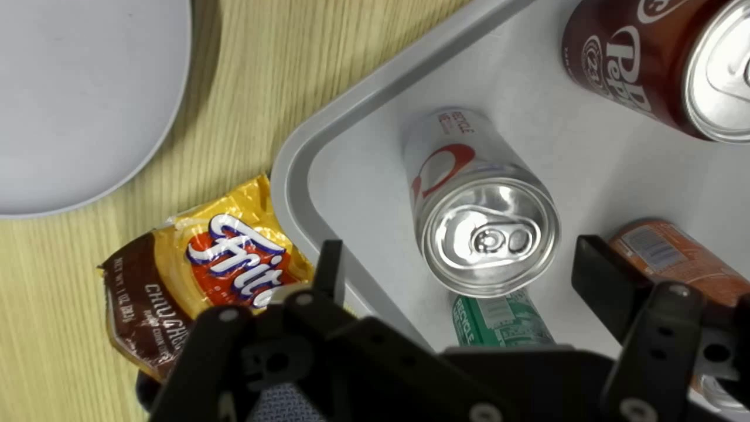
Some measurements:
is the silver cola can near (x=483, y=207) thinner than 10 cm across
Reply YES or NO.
YES
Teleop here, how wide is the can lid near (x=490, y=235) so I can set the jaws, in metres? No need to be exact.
about 0.05 m
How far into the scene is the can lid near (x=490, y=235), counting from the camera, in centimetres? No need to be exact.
about 16 cm
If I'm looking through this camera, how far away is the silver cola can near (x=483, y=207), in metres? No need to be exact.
about 0.16 m
